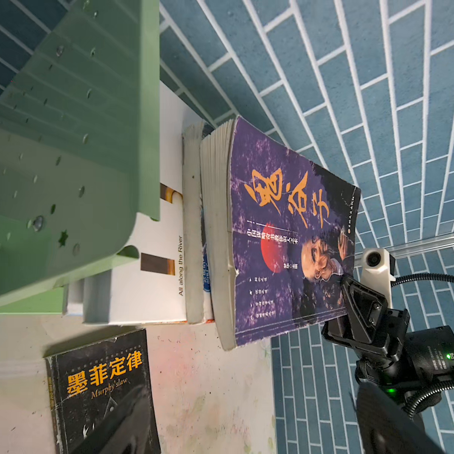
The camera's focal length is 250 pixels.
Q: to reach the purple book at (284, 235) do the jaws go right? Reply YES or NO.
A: YES
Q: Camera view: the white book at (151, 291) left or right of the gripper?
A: left
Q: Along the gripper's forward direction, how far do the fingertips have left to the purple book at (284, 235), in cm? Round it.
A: approx. 15 centimetres
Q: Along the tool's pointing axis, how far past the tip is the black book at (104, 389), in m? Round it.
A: approx. 0.21 metres
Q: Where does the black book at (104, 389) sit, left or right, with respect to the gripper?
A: left
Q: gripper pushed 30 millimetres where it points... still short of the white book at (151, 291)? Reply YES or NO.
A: YES
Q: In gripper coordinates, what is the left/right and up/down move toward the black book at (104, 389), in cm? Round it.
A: left by 23 centimetres, then down by 28 centimetres
